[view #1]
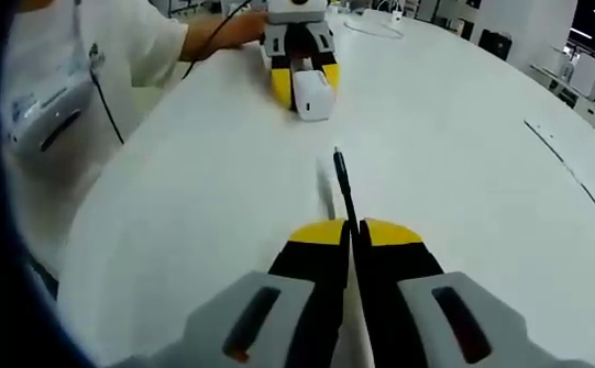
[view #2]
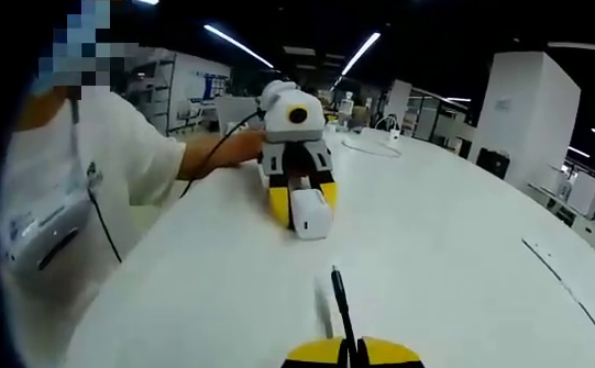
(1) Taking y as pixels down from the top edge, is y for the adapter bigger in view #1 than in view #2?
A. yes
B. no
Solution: B.
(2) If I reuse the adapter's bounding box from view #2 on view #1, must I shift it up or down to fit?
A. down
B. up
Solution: B.
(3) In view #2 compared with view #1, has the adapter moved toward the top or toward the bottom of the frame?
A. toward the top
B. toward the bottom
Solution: B.
